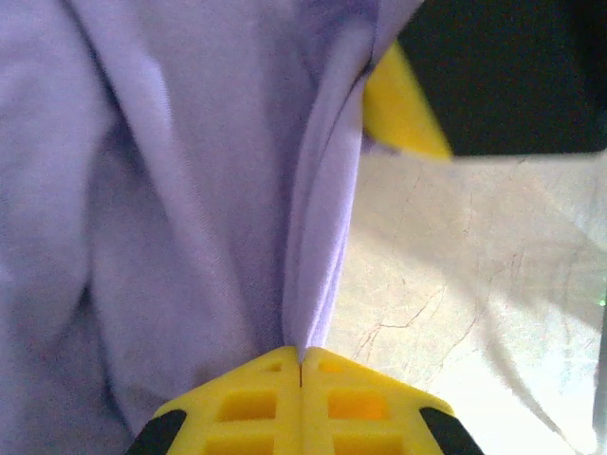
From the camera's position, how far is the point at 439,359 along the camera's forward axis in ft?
0.529

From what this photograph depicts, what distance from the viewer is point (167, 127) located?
108 mm

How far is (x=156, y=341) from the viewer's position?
0.098 m

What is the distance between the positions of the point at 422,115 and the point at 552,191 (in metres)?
0.209

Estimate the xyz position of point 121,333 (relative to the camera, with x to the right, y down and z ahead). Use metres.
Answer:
(-0.045, 0.027, 0.095)

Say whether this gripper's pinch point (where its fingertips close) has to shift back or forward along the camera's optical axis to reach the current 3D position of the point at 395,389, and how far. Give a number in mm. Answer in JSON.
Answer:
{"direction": "back", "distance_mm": 23}

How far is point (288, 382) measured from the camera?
7.2cm

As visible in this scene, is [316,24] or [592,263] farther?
[592,263]

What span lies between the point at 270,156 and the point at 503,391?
0.158m

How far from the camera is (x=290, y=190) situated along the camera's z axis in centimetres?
12.3

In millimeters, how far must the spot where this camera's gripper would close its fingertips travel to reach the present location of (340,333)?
48

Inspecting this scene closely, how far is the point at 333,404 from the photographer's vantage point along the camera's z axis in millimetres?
70

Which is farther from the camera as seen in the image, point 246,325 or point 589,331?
point 589,331

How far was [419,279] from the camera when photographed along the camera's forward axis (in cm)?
16.7

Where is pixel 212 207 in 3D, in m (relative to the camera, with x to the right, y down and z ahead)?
(-0.026, -0.007, 0.114)

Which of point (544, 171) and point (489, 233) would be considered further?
point (544, 171)

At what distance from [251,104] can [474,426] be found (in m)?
0.164

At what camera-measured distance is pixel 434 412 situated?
0.062 m

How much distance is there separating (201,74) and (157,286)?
70 millimetres

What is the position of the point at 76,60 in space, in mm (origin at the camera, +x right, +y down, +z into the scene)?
(-61, -46, 101)

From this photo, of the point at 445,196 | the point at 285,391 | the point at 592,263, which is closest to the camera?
the point at 285,391

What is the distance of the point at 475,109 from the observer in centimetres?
9.1

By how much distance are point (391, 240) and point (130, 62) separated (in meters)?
0.118

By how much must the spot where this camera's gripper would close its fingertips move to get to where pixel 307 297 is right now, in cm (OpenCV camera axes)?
(0.2, -1.6, 0.9)

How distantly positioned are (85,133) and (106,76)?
2.0cm

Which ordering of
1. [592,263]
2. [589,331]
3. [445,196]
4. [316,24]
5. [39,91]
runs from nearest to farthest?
1. [39,91]
2. [316,24]
3. [445,196]
4. [589,331]
5. [592,263]

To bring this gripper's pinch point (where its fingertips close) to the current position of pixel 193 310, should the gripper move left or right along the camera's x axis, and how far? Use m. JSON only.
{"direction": "left", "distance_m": 0.029}
